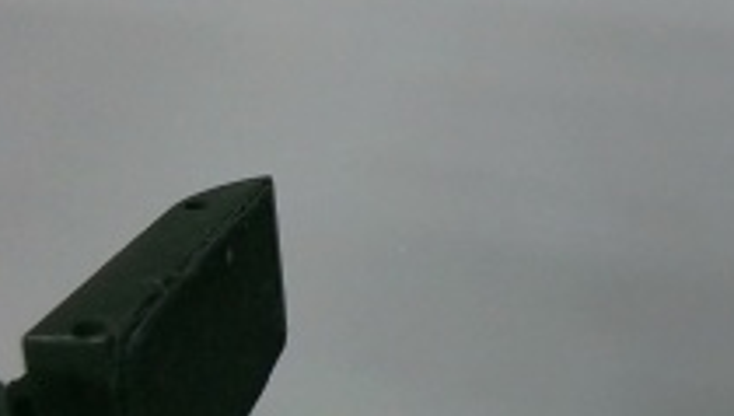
### what depth is pixel <176, 159> at
Roughly 0.198 m from the viewpoint.

### Which one is more distant from the lens: pixel <340, 197> or pixel <15, 61>?
It's pixel <15, 61>.

### whether pixel <40, 375> is farther from the viewer than pixel <407, 29>
Write 1 for yes and 0 for no.
0

### Camera distance of pixel <428, 75>?
Estimated at 0.191 m.

### If I'm looking through this camera, how far away is pixel <96, 239>?
Close to 0.191 m.

### For the log: distance between pixel <407, 29> and pixel <96, 239>?
Somewhere around 0.091 m.

### How far is pixel <176, 159> to pixel <15, 61>?
Just about 0.068 m.

### I need the actual distance from pixel <428, 75> to pixel <40, 375>, not the on-screen one.
About 0.138 m, straight-line.

